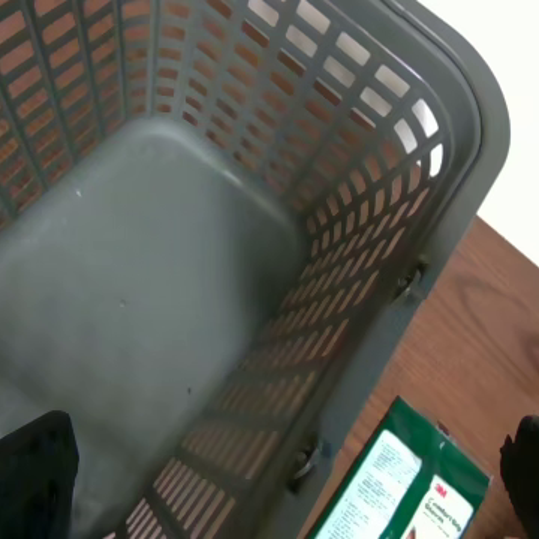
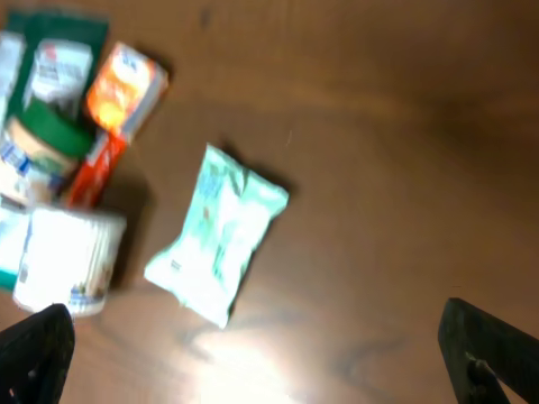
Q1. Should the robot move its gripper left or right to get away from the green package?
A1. Right.

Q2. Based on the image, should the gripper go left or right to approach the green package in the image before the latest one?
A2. Right.

